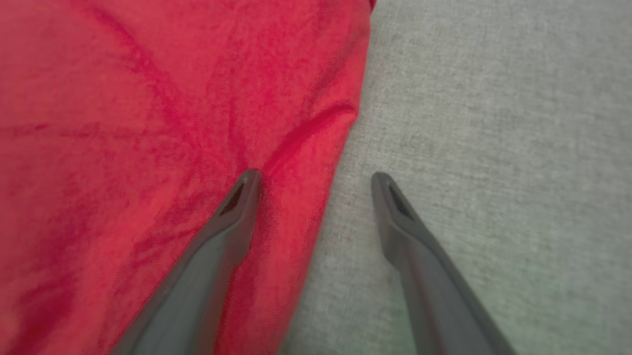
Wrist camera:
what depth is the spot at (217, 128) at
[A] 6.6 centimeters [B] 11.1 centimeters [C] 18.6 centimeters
[B]
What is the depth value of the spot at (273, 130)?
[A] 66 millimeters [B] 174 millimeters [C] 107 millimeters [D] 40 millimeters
[C]
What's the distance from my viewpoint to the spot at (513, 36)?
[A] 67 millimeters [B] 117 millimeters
[B]
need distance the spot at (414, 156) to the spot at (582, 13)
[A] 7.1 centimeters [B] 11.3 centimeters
[B]
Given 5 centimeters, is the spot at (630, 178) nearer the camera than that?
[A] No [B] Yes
[A]
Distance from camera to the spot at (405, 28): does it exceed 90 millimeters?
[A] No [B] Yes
[B]
